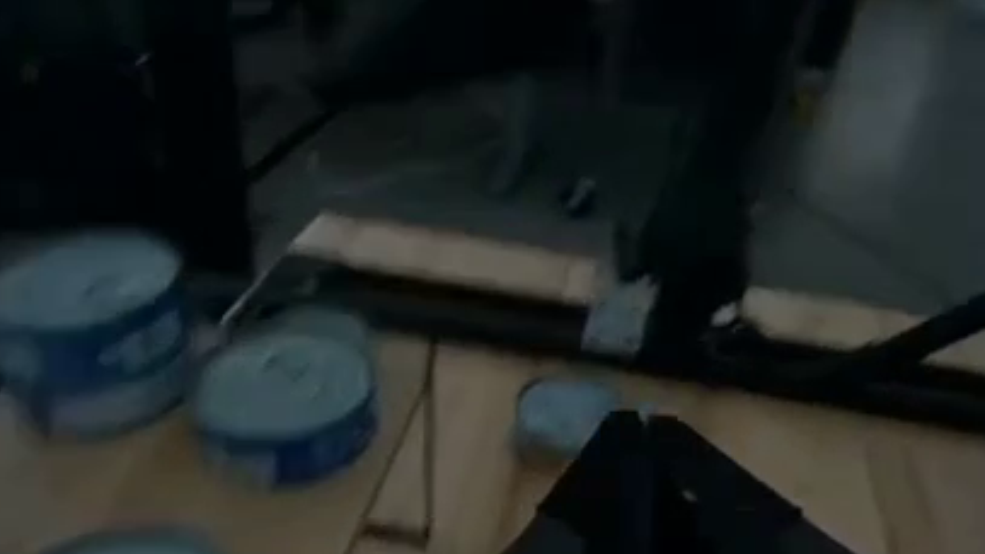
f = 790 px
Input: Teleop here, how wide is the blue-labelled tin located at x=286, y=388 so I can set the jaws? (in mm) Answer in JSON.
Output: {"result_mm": 78}
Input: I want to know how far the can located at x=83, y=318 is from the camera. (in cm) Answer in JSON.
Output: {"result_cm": 33.6}
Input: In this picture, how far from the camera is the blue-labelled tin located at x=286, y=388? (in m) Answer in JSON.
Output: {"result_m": 0.366}
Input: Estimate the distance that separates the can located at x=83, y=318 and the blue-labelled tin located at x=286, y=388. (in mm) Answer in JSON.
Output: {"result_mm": 89}
